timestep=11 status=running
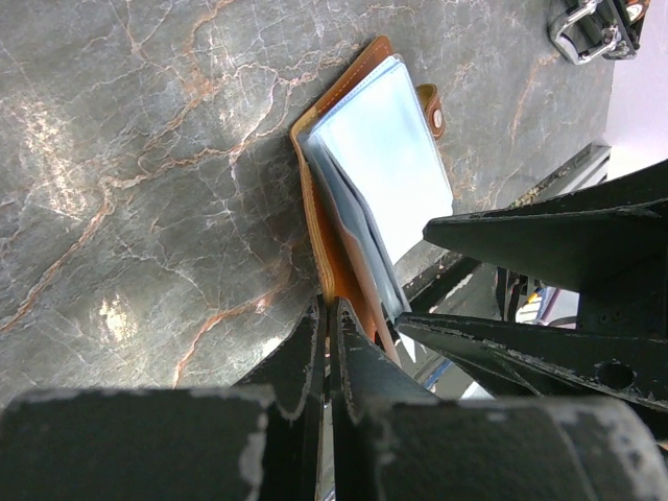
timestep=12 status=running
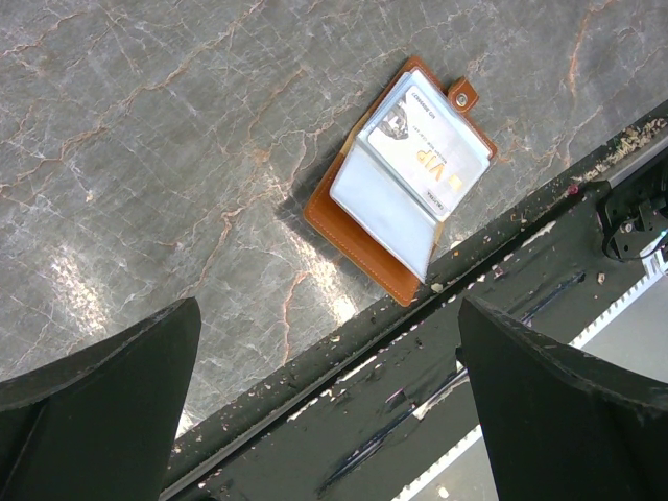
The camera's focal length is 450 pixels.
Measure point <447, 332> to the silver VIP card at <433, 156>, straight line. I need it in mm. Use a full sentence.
The distance from point <447, 332> to the silver VIP card at <433, 156> is 143 millimeters.

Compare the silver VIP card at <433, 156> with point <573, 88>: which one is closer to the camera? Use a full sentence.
Of the silver VIP card at <433, 156> and point <573, 88>, the camera is closer to the silver VIP card at <433, 156>.

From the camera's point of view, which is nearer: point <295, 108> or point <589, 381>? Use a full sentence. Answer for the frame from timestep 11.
Comparing how far point <295, 108> and point <589, 381> are from the camera, the nearer is point <589, 381>.

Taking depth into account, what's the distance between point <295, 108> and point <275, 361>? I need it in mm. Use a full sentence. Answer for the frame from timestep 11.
The vector from point <295, 108> to point <275, 361> has a length of 127 millimeters.

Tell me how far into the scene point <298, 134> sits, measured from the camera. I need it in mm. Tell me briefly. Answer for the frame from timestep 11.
The depth of point <298, 134> is 192 millimeters.

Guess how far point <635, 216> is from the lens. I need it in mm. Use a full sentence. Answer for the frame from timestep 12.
Seen from the camera, point <635, 216> lies at a depth of 427 millimeters.

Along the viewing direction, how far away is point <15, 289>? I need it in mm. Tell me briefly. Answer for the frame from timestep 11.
From the lens, point <15, 289> is about 126 millimeters away.

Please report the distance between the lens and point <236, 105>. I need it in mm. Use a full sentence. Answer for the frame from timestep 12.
The estimated depth of point <236, 105> from the camera is 293 millimeters.

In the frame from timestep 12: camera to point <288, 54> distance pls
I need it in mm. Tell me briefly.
Point <288, 54> sits 303 millimeters from the camera.

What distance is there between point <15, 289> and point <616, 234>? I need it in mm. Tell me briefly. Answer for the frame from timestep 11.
Point <15, 289> and point <616, 234> are 195 millimeters apart.

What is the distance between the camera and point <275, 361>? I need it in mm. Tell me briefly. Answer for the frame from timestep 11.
Point <275, 361> is at a depth of 92 millimeters.

